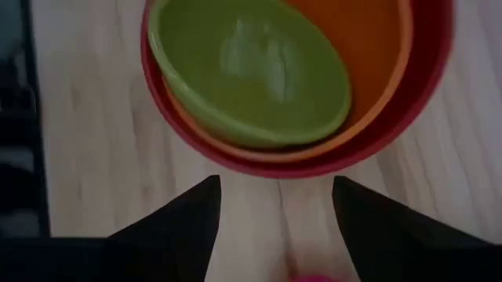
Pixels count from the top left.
required lateral move for the red bowl at (433, 16):
Right.
jaws-to-green bowl at (208, 50) translation:
5.2 centimetres to the left, 5.3 centimetres up, 15.6 centimetres forward.
finger-to-orange bowl at (366, 27) gap:
20.1 centimetres.
wrist cam up-down from the gripper's centerline to the red bowl at (433, 16):
8.0 centimetres up.
remaining gripper advance to the red bowl at (433, 16):
13.1 centimetres.
